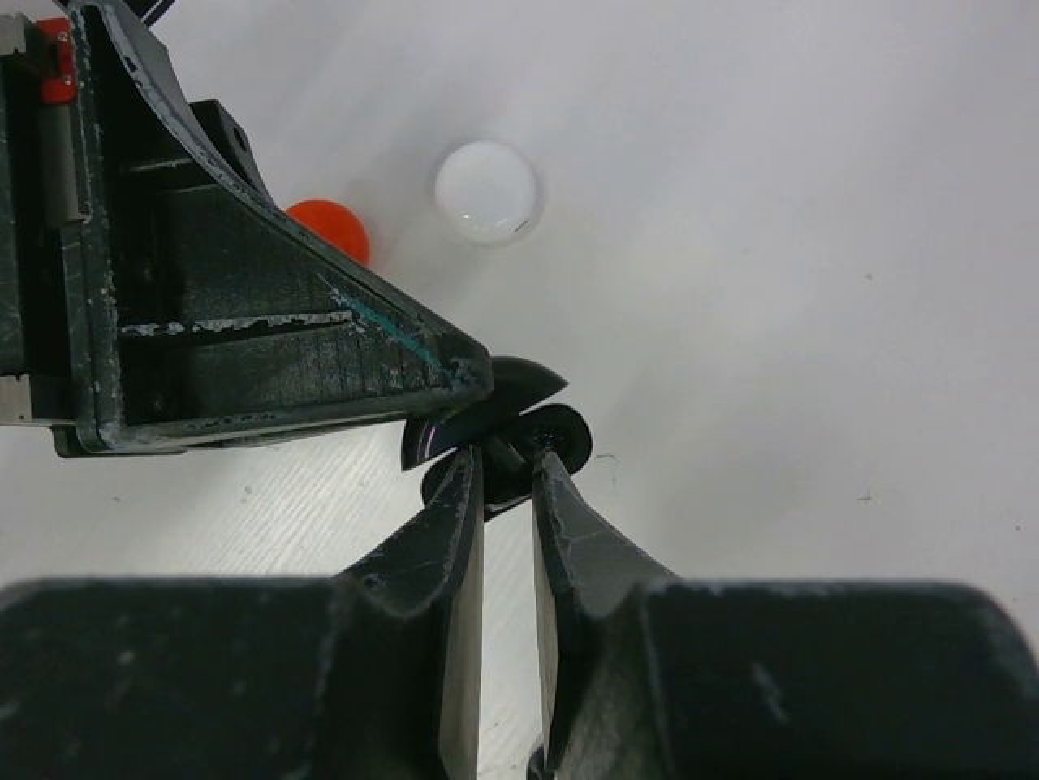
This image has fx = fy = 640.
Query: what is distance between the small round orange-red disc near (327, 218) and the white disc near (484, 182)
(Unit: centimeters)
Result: 7.8 cm.
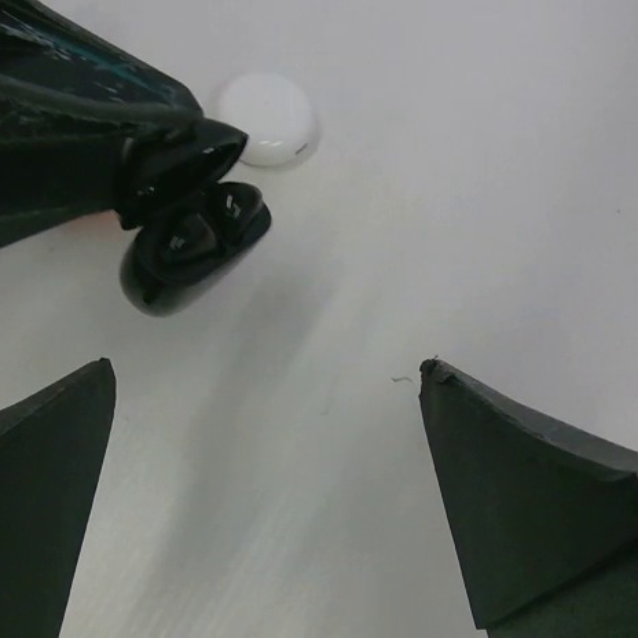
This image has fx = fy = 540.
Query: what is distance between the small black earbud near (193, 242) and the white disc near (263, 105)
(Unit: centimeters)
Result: 14.6 cm.
